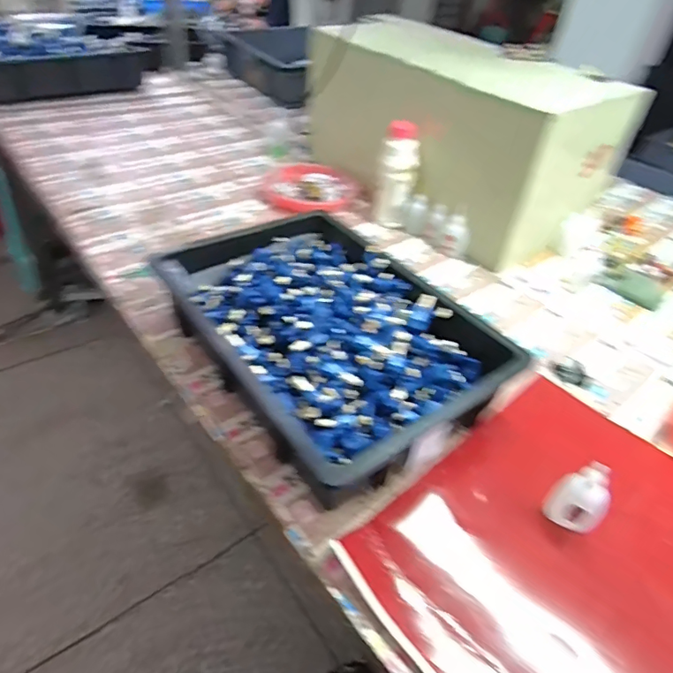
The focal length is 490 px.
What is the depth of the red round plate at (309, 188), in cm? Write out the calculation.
Opposite edges: (260, 188), (359, 188)
Actual size ≈ 21.0 cm
Size in the image = 359 − 260 = 99 px
Distance from the camera = focal length × actual size / size in the image = 490 × 21.0 / 99 = 103.9 cm
